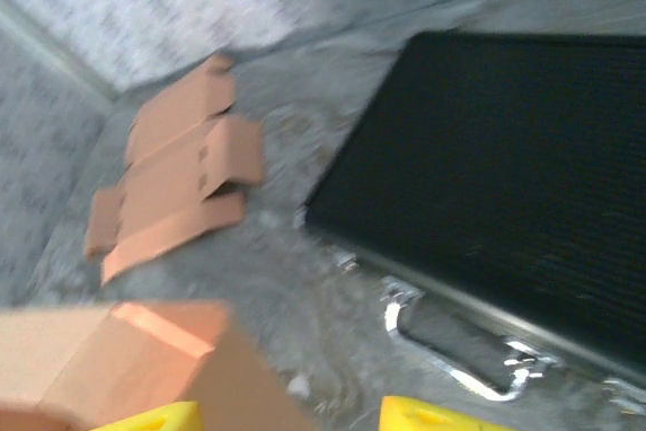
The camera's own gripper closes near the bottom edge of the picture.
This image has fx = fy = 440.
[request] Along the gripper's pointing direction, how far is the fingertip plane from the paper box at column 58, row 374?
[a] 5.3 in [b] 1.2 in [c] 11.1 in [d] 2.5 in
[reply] [b] 1.2 in
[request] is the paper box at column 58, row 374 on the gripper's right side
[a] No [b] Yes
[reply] [a] No
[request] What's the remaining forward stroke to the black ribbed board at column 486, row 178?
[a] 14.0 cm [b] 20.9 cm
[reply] [b] 20.9 cm
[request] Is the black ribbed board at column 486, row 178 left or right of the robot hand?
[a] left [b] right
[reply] [b] right
